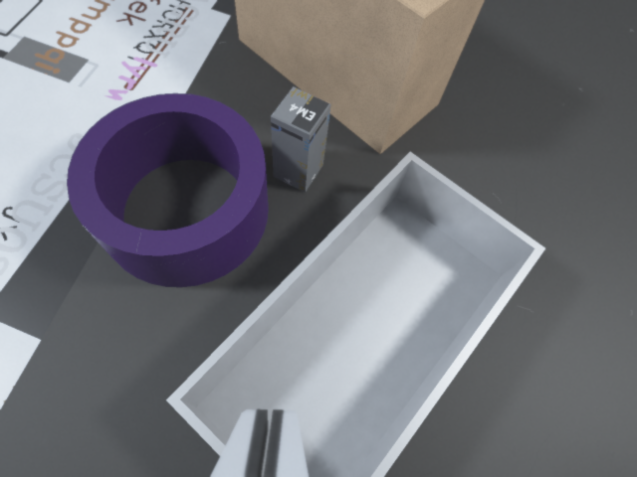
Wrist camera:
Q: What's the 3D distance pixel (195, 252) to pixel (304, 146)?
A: 8.4 cm
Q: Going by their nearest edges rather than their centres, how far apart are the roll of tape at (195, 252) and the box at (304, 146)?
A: 0.9 cm
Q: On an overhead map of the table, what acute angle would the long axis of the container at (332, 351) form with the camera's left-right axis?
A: 49 deg
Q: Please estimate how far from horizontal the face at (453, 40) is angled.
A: 90 deg
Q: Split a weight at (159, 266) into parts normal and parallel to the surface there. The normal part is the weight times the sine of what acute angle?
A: 0 deg
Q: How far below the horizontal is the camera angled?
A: 65 deg
